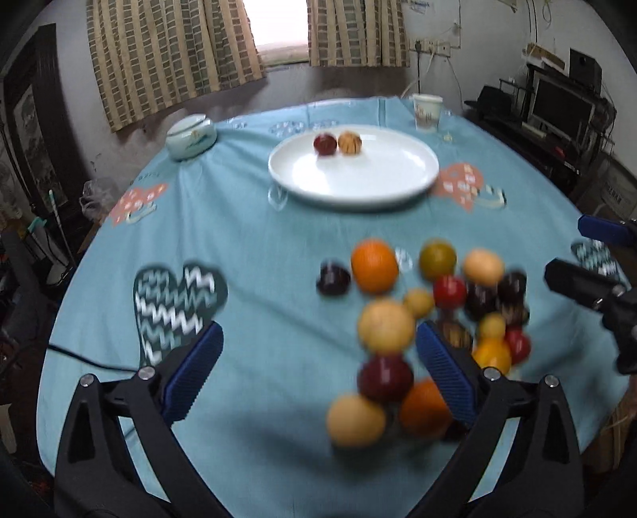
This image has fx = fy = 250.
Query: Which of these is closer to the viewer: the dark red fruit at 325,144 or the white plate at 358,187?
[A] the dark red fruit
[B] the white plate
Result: B
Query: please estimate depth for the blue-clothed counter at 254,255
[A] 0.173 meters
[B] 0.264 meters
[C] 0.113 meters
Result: B
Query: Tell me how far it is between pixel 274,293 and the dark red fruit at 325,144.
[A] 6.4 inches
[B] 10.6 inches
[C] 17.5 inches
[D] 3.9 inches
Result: B
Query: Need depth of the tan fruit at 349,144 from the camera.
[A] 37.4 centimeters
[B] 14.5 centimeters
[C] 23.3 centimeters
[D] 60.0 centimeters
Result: A
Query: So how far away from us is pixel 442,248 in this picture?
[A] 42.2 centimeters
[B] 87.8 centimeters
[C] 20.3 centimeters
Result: C
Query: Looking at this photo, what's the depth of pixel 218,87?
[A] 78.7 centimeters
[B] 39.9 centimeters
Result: A
